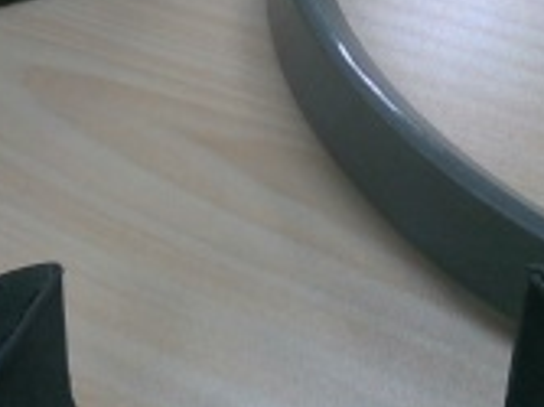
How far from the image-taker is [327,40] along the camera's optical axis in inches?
6.08

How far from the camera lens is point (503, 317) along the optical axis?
0.142m

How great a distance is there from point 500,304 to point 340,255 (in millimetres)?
33

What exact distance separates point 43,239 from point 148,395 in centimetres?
4.3

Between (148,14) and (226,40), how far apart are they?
2.3 cm

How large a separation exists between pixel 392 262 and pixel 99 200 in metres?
0.065

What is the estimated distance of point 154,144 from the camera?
0.165m

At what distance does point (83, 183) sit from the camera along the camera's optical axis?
0.159 metres

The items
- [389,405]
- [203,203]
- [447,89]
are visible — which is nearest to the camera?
[389,405]

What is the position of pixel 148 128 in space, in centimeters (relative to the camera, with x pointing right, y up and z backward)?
(-3.0, 1.7, -16.8)

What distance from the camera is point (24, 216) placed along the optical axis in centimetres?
15.3

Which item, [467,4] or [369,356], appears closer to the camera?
[369,356]

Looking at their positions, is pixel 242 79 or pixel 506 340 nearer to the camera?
pixel 506 340

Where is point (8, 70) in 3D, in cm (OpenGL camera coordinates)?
(-6.7, 3.4, -17.9)

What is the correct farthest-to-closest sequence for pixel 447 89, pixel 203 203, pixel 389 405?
pixel 447 89 > pixel 203 203 > pixel 389 405

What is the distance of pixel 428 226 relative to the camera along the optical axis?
0.143 metres

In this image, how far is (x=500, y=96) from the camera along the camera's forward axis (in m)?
0.175

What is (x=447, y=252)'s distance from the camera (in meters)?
0.142

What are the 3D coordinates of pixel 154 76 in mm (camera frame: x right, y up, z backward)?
(-29, 31, -178)

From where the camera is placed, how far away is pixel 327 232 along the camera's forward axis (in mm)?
152

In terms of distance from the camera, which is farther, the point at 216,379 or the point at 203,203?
the point at 203,203

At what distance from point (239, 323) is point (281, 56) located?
71 millimetres

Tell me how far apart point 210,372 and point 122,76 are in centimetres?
8.2
